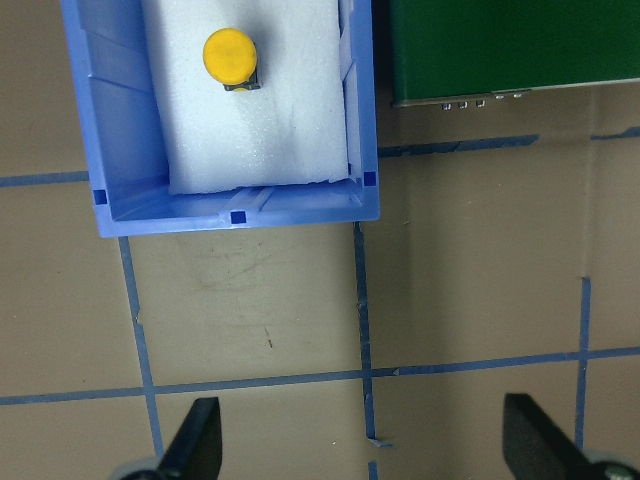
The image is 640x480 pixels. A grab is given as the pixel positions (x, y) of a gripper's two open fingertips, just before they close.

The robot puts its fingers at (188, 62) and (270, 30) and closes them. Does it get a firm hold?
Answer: Yes

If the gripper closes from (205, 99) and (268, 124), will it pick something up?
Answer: No

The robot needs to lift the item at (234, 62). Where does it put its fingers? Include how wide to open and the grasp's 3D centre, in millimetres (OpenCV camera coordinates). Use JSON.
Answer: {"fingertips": [[208, 91], [263, 34]], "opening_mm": 61, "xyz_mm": [-68, -139, 361]}

